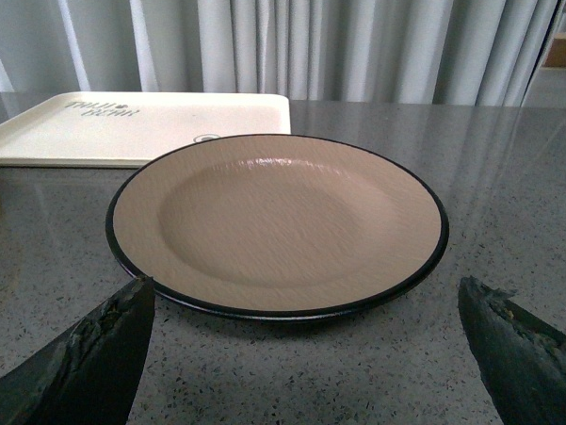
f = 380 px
### How deep is the plate at (279, 227) relative to the fingertips, in the gripper's pointing direction?
6.4 inches.

